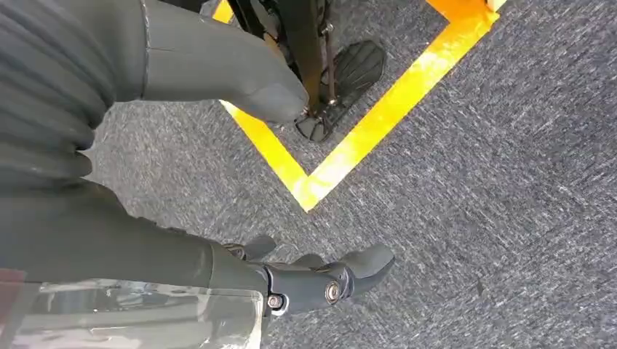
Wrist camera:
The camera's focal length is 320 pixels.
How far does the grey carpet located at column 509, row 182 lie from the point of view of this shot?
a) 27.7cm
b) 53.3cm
b)
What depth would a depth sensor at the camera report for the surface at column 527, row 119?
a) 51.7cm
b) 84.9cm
a)
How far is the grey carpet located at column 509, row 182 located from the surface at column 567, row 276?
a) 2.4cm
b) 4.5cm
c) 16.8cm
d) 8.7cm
c)
